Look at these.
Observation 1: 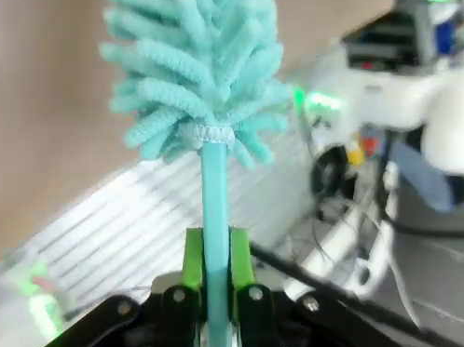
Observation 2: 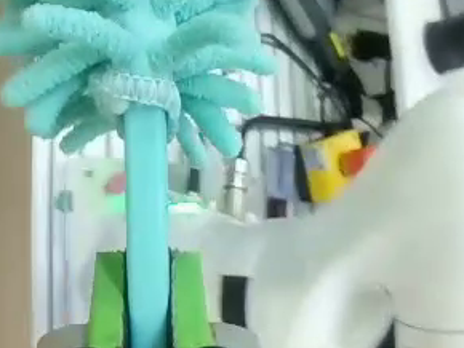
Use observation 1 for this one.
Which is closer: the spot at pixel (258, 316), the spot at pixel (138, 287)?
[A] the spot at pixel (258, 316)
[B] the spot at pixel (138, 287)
A
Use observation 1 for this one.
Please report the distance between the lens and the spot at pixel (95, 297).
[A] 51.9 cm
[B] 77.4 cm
A
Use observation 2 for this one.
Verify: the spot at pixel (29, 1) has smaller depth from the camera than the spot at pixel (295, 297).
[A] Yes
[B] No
A
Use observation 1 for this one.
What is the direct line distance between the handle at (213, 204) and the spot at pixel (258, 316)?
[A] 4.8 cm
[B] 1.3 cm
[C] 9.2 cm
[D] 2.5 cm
A
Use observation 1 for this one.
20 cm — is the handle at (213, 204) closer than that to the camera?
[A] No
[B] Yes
B
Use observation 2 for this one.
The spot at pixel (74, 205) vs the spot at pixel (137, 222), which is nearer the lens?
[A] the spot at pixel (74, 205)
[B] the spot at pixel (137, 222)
B
